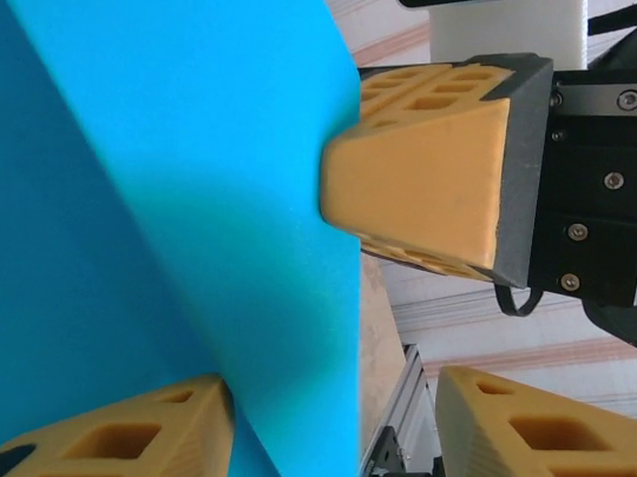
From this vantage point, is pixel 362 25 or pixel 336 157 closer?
pixel 336 157

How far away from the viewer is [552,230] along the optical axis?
135mm

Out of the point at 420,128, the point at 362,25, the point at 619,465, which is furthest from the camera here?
the point at 362,25

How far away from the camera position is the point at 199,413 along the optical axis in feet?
0.246

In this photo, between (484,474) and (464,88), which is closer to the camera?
(484,474)

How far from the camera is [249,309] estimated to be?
8.8cm

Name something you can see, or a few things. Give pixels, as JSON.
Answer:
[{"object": "paper", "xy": [132, 118]}]

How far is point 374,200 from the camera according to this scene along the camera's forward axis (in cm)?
9.0

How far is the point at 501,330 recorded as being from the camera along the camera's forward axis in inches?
28.02

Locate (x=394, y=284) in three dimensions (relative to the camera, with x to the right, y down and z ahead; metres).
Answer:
(0.124, 0.074, 0.751)

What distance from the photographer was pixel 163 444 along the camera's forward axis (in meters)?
0.066

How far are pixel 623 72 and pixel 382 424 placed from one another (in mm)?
537

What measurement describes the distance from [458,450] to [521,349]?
0.705 meters

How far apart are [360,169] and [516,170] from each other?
1.38 inches

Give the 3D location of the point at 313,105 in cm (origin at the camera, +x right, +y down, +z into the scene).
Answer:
(-0.1, -2.6, 8.9)

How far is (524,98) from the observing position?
0.095 m

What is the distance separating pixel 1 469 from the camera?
61 millimetres

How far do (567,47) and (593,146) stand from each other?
4.2 cm
